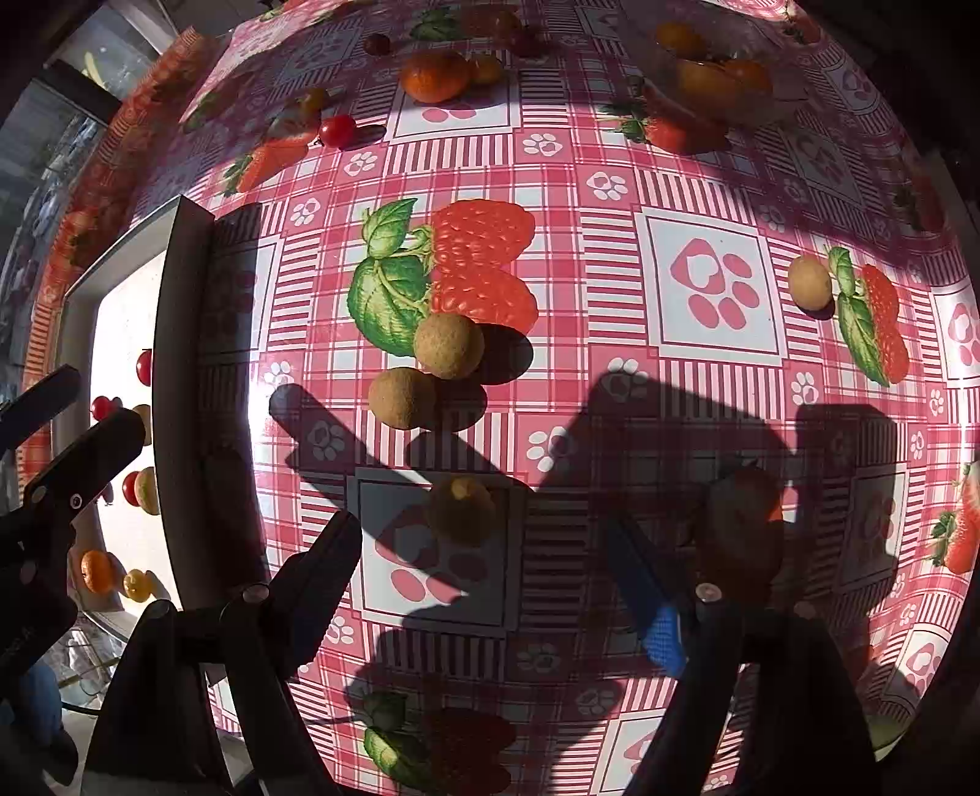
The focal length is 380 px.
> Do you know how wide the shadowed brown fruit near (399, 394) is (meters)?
Best guess: 0.025 meters.
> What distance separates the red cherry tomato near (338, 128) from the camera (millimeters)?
The depth is 151 millimeters.
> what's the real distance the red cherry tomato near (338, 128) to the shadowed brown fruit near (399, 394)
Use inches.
Looks like 6.3 inches.
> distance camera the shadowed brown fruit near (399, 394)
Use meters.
Looks like 0.132 meters.
